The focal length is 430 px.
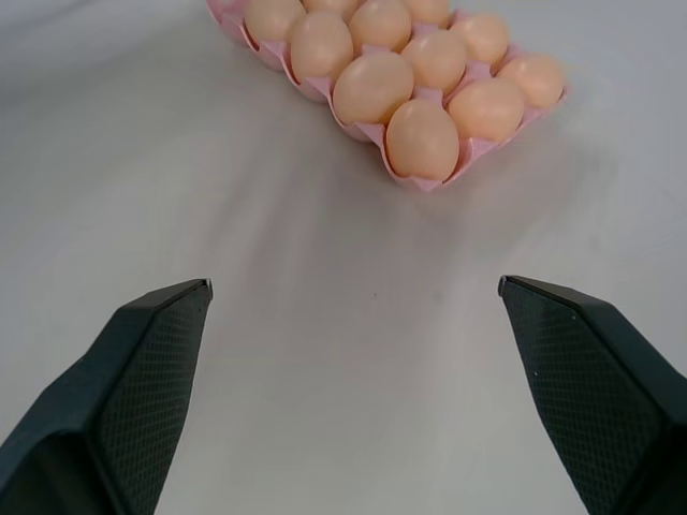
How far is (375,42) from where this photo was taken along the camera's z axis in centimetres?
25.6

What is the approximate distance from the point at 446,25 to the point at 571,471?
0.946ft

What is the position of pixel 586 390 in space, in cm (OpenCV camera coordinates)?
(4.1, 2.2, 7.0)

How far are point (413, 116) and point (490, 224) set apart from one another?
0.08 meters

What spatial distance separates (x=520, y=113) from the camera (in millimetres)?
230

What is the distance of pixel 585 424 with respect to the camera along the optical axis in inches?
2.76

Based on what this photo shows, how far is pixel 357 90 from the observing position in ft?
0.74

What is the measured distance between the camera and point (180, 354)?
83mm

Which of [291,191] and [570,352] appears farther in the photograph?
[291,191]

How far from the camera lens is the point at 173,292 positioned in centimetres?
8.7

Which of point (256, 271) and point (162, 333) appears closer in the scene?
point (162, 333)

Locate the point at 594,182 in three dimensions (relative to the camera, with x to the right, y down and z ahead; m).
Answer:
(0.160, -0.046, 0.262)

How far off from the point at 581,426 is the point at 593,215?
0.22 metres

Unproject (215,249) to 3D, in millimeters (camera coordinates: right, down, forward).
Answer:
(-63, -4, 219)

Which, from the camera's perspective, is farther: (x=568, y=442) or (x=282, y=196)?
(x=282, y=196)

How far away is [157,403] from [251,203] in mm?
175

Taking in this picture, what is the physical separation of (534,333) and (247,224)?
0.17m

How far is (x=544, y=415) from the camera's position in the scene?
83 millimetres

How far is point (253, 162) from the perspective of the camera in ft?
0.83

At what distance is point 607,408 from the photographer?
6.5 centimetres

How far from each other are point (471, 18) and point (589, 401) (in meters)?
0.26
